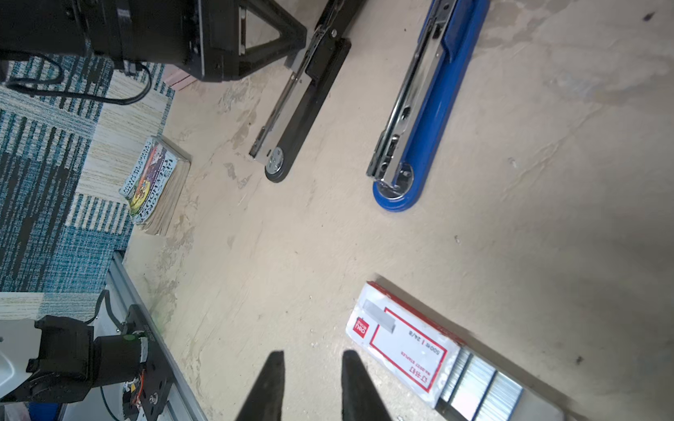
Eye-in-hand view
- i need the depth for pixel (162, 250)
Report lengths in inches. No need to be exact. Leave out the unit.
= 18
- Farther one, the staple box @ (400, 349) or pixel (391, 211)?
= pixel (391, 211)
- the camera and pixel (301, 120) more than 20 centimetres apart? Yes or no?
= Yes.
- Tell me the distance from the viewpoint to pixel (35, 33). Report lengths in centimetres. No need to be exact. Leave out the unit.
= 13
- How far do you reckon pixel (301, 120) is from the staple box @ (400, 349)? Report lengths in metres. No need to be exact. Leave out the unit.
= 0.22
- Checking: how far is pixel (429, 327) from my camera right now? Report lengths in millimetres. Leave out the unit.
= 173
